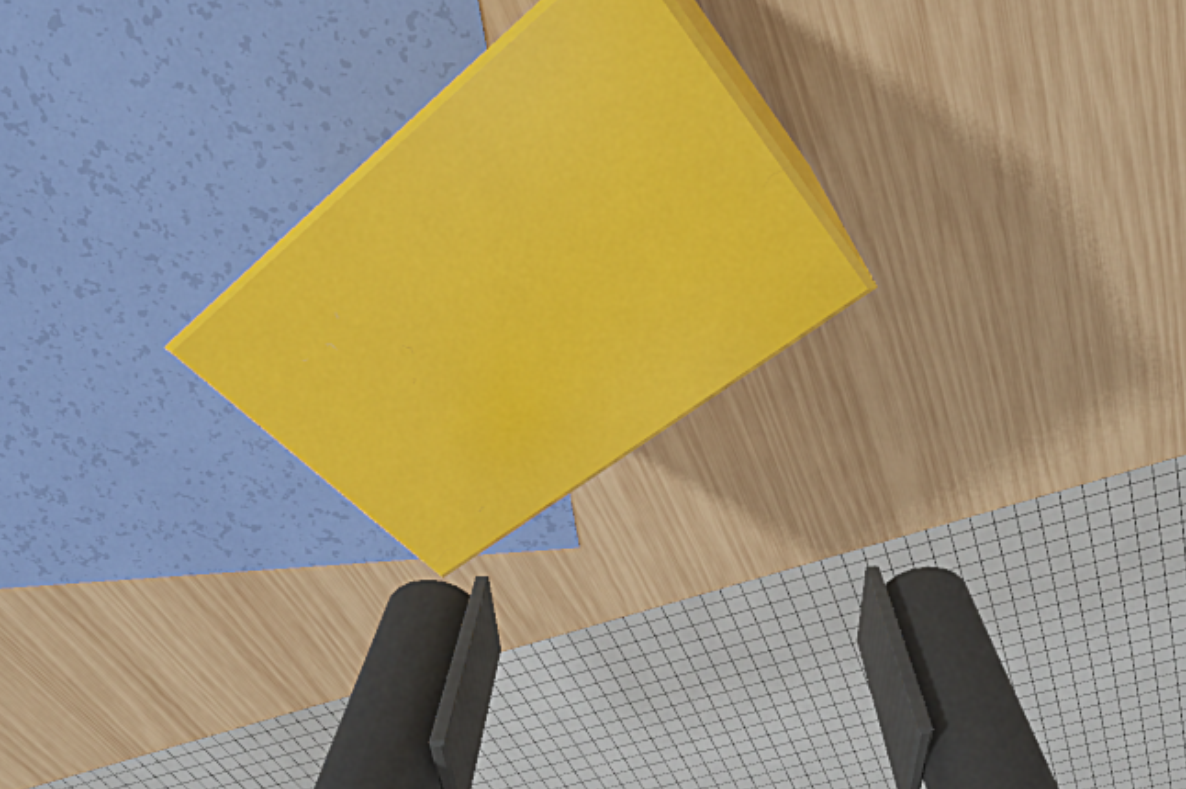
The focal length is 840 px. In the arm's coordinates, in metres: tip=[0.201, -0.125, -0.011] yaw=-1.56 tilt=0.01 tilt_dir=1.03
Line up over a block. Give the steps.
Block: pixel (535, 272)
Where the gripper would land: (676, 323)
Offset right in the image ≈ -0.017 m
Offset up in the image ≈ 0.034 m
Image right, in the arm's axes = (cos(yaw), sin(yaw)) = (cos(-1.56), sin(-1.56)) = (0.011, -1.000)
Image up, in the arm's axes = (-sin(yaw), cos(yaw)) = (1.000, 0.011)
Move = offset right × image right + offset up × image up = -0.017 × (0.011, -1.000) + 0.034 × (1.000, 0.011) = (0.034, 0.017) m
Target = tip + move = (0.201, -0.125) + (0.034, 0.017) = (0.235, -0.108) m
Distance to move = √(0.034² + 0.017²) = 0.038 m
Already lined up (within 0.02 m)? 0.038 ≥ 0.02, so no
